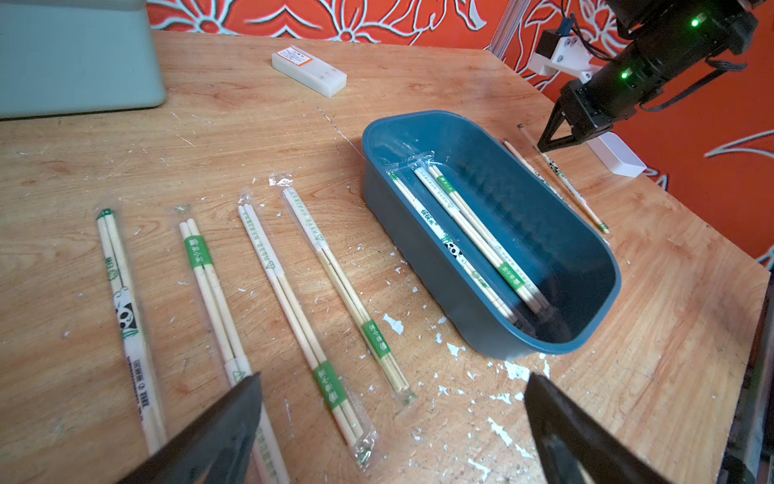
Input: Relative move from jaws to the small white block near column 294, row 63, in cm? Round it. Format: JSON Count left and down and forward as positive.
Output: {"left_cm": 14, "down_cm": -12, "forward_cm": 38}
